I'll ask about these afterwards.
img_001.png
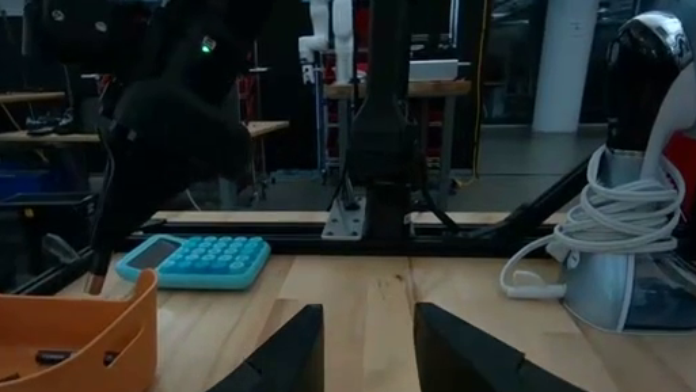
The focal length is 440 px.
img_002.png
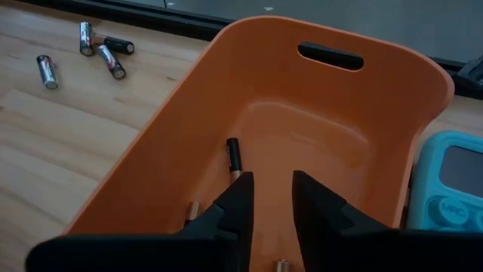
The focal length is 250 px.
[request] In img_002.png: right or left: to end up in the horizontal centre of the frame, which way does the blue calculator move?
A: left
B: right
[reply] A
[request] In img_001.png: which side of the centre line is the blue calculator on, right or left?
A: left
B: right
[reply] A
